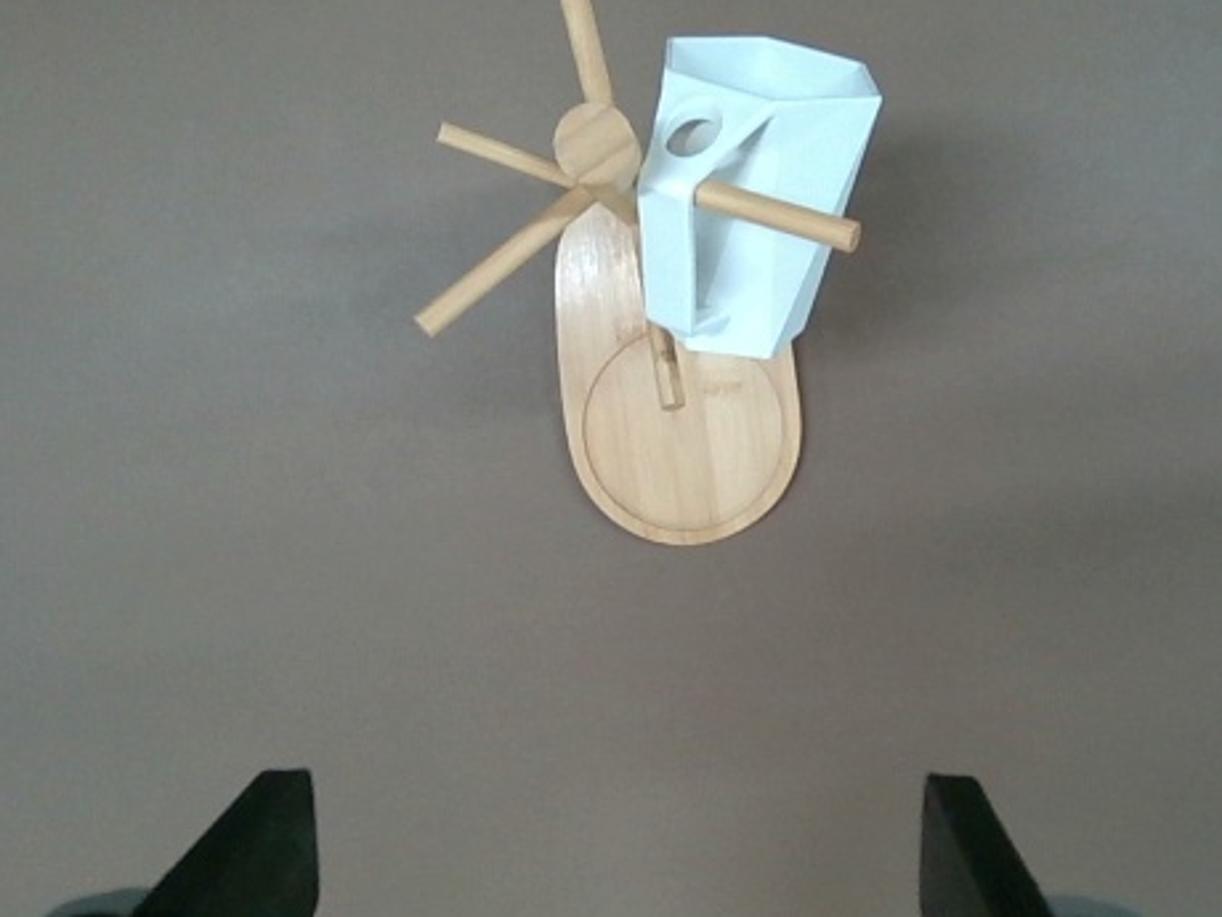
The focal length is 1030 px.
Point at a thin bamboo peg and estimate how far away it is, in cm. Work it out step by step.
Pixel: (723, 198)
Edge pixels: (696, 189), (859, 238)
Apparent span = √((859 - 696)² + (238 - 189)²) = 170 px
Physical span ≈ 5.7 cm
Distance = focal length × physical span / apparent span = 1030 × 5.7 / 170 = 34.5 cm
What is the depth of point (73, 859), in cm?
66.5
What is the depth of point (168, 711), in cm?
65.0
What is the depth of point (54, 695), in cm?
65.2
